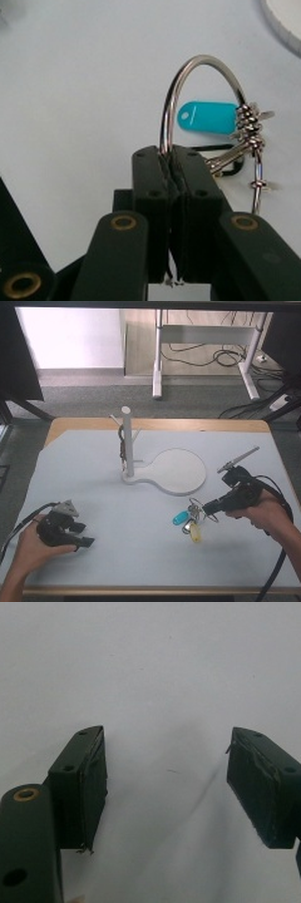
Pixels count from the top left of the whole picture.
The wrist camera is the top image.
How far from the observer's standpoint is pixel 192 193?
0.079m

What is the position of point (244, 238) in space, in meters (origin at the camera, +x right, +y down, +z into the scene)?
(0.020, 0.019, 0.067)

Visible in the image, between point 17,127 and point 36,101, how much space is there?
0.099 feet

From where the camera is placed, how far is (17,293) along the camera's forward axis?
5.3 centimetres

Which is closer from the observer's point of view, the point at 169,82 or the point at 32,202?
the point at 169,82

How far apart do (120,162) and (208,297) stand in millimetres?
113

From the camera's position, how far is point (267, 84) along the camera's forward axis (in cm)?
21.9

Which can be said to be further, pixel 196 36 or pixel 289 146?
pixel 196 36

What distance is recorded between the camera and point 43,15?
1.002ft

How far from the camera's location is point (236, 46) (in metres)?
0.232

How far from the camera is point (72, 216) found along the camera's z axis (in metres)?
0.249

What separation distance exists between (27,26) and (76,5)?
2.26 inches

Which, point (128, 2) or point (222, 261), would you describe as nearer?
point (222, 261)

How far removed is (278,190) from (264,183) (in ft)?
0.045

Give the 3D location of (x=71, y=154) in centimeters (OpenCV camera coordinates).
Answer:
(-6.7, 0.4, 26.1)

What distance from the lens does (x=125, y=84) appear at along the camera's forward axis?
257mm

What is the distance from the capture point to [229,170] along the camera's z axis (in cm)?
21.4
